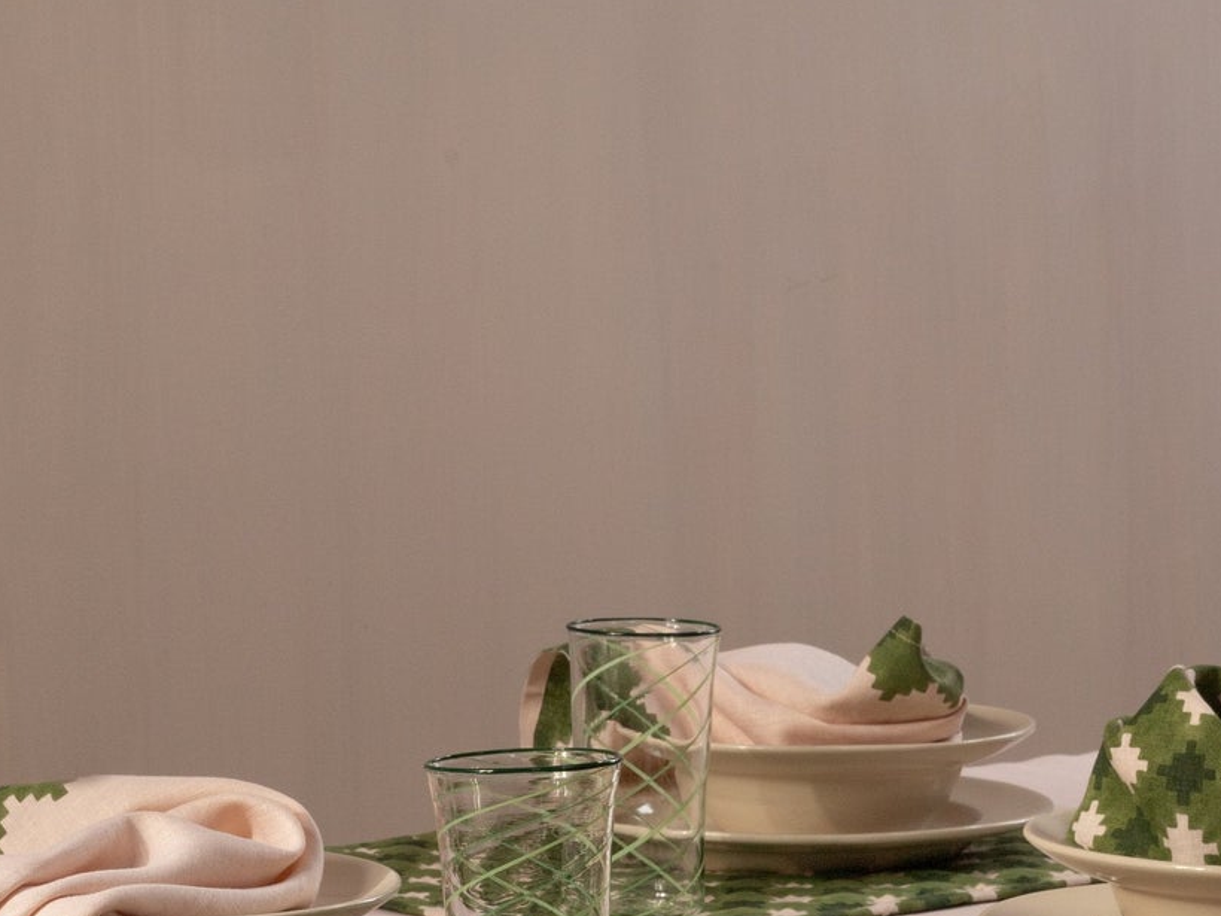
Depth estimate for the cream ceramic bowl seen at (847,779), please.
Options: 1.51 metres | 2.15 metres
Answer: 2.15 metres
